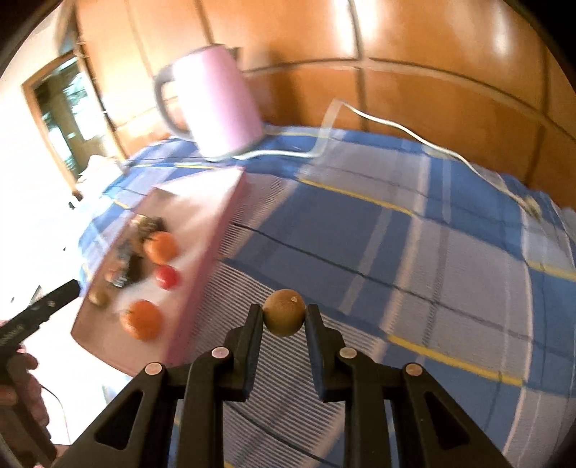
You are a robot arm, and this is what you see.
[INFO] spatial distance the pink tray located at [212, 248] to the small round brown fruit located at [283, 313]: 13.9 centimeters
[INFO] camera range to the small round brown fruit located at [283, 313]: 11.2 centimeters
[INFO] the spot at pixel [385, 198] depth from viewpoint: 25.2 centimeters
[INFO] shallower of the pink tray located at [212, 248] and the spot at pixel [445, 324]: the spot at pixel [445, 324]
[INFO] camera depth of the spot at pixel [304, 139]: 39.1 centimeters
[INFO] camera-to-spot at pixel [273, 397] distance: 13.4 centimeters
